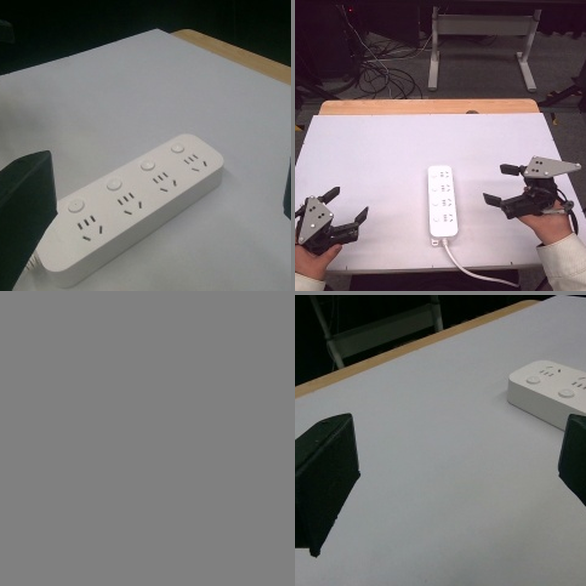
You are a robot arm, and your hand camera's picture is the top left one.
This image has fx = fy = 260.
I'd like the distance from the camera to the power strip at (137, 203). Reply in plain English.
That's 9.9 inches.

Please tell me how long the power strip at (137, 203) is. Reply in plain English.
Roughly 8.1 inches.

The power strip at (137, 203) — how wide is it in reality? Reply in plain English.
Best guess: 2.9 inches.

